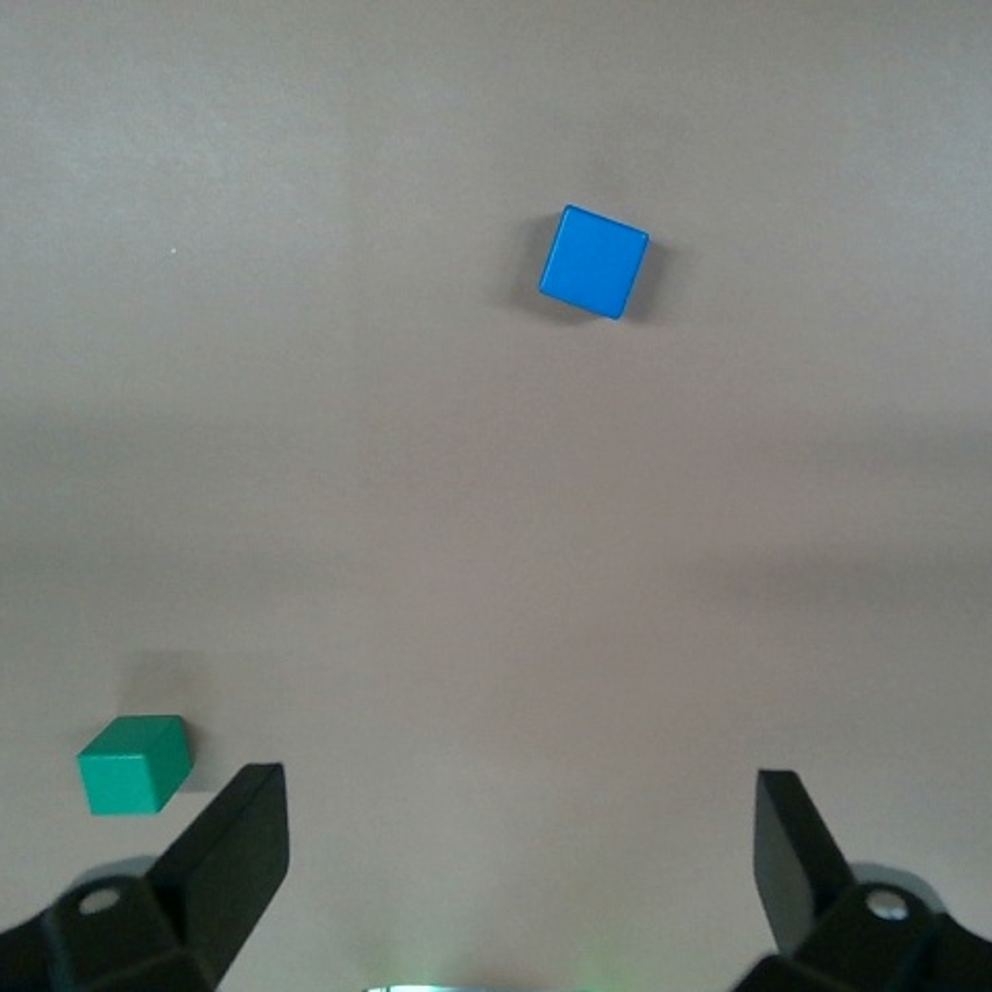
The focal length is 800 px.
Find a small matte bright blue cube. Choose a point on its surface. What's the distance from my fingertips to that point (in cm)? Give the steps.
Where the fingertips would meet: at (529, 790), depth ≈ 16.4 cm
Small matte bright blue cube: at (598, 253), depth ≈ 44.3 cm
Ahead = object depth - fingertip depth = 44.3 - 16.4 = 27.9 cm
Right of the fingertips ≈ 2.0 cm
Down from the fingertips ≈ -19.6 cm
Distance = √(ahead² + right² + down²) = √(27.9² + 2.0² + (-19.6)²) = 34.2 cm
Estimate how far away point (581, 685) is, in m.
0.580
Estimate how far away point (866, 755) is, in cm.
59.7
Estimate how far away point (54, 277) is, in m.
0.494
